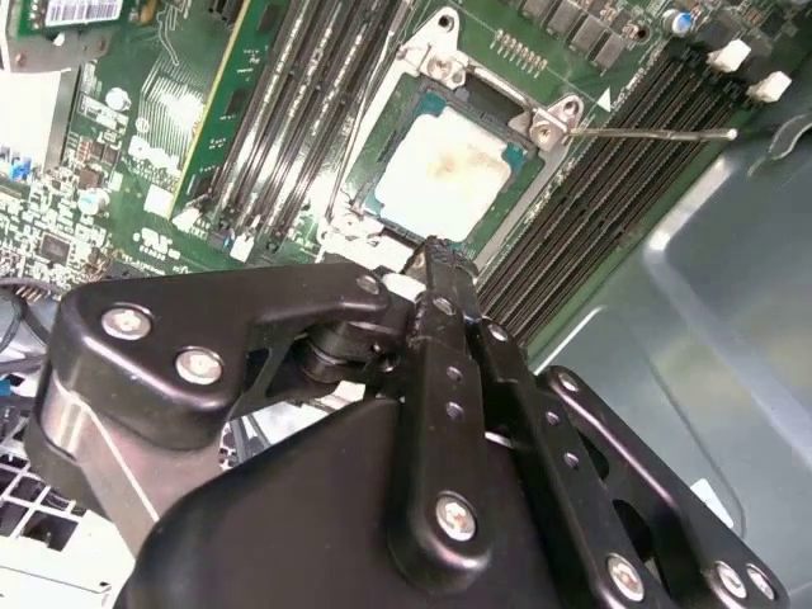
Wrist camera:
width across the cpu at <444, 178> ... 1.7 in
the thin locking lever rod at <647, 131>–the cpu at <444, 178> distance ... 3.1 in
